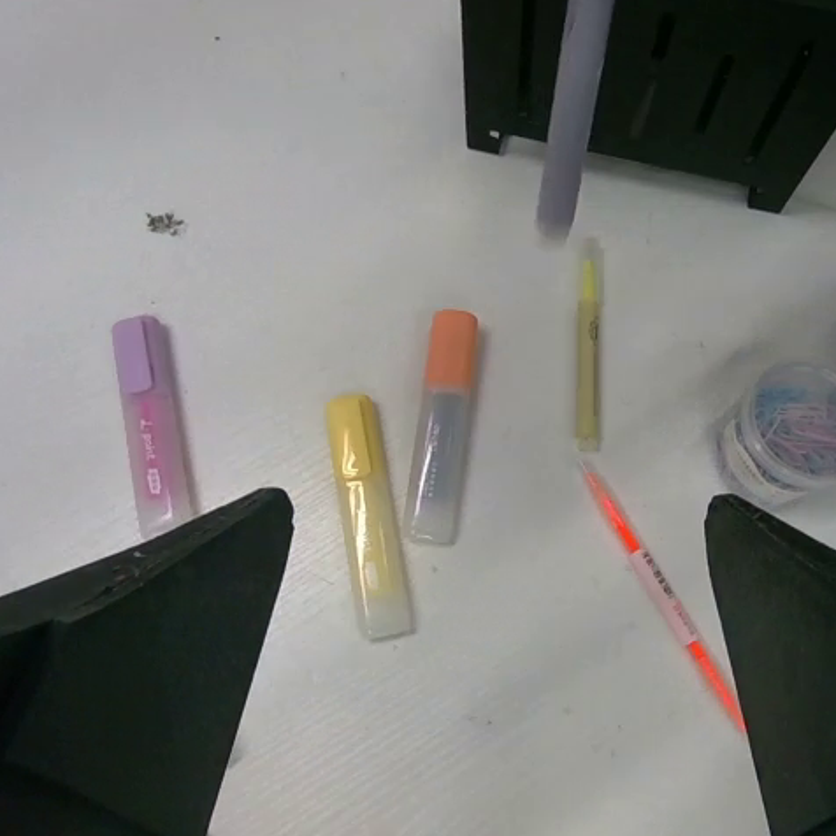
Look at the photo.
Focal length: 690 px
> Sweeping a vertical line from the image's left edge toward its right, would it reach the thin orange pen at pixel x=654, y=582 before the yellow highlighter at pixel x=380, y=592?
no
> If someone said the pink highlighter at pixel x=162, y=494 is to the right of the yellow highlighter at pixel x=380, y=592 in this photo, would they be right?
no
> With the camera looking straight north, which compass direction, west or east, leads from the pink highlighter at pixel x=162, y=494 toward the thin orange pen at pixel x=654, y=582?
east
